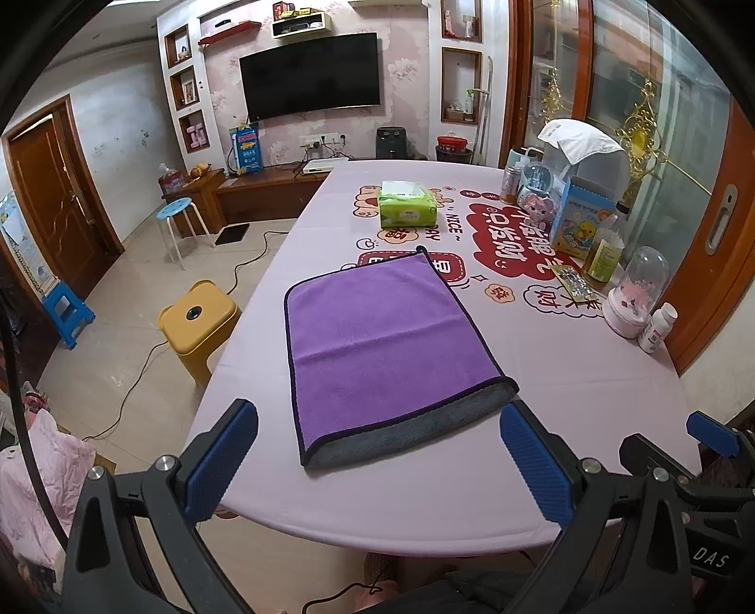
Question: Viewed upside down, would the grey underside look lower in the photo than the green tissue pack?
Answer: No.

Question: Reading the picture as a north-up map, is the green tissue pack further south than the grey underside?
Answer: No.

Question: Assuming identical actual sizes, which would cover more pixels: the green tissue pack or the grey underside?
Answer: The grey underside.

